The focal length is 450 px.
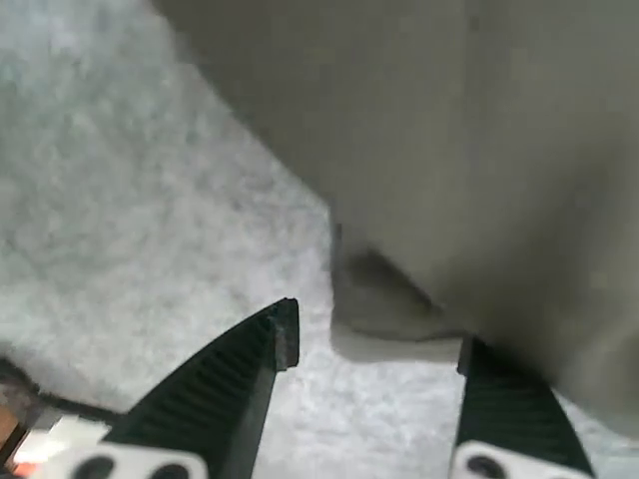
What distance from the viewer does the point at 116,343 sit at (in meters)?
0.180

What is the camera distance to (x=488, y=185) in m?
0.102

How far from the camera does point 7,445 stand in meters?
0.243

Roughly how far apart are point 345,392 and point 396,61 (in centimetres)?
12.8

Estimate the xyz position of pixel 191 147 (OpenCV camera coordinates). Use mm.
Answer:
(-35, -24, 114)

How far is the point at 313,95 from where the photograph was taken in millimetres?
100

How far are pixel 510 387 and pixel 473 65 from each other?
6.7cm

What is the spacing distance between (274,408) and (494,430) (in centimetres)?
12.7

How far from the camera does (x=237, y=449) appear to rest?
8.3 centimetres

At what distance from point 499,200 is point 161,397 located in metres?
0.084

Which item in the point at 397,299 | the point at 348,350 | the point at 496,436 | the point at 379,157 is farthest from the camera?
the point at 348,350

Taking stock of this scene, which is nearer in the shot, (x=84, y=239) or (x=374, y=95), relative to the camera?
(x=374, y=95)

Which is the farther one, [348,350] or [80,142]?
[348,350]

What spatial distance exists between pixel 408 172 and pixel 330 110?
0.023 metres

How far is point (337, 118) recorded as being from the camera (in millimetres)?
102

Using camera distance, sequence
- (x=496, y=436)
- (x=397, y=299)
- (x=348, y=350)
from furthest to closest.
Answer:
(x=348, y=350) > (x=397, y=299) > (x=496, y=436)

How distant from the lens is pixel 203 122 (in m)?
0.109

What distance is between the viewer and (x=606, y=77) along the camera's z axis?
0.286ft

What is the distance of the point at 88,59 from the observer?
10.3 centimetres

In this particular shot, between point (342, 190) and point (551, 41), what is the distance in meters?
0.054

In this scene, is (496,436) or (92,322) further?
(92,322)

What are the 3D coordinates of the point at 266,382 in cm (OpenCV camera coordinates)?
(-1.5, 3.4, 10.8)

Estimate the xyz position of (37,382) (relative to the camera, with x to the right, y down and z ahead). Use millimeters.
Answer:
(-139, 68, 215)
